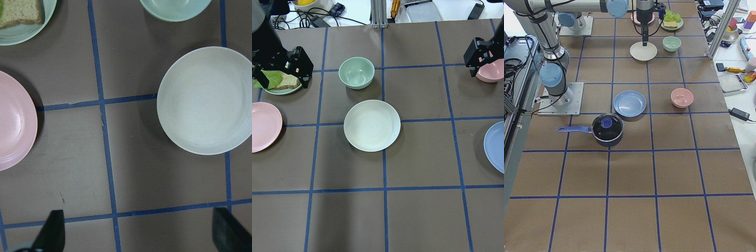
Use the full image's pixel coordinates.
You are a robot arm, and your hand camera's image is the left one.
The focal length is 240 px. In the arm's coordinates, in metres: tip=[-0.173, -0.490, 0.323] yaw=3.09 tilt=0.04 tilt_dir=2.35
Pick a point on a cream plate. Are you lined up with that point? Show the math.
Cream plate: pixel (211, 100)
Spot straight below the gripper: (120, 132)
Gap right in the picture ~ 0.177 m
Gap up in the picture ~ 0.061 m
Picture right, in the arm's axes = (cos(yaw), sin(yaw)) = (cos(3.09), sin(3.09)) = (-0.999, 0.052)
Picture up, in the arm's axes = (-sin(yaw), cos(yaw)) = (-0.052, -0.999)
Move = gap right * picture right + gap up * picture up = 0.177 * (-0.999, 0.052) + 0.061 * (-0.052, -0.999) = (-0.180, -0.052) m
Goal = tip + move = (-0.173, -0.490) + (-0.180, -0.052) = (-0.353, -0.542) m
Length of the move = sqrt((-0.180)**2 + (-0.052)**2) = 0.187 m
Lined up (within 0.02 m)? 0.187 >= 0.02, so no
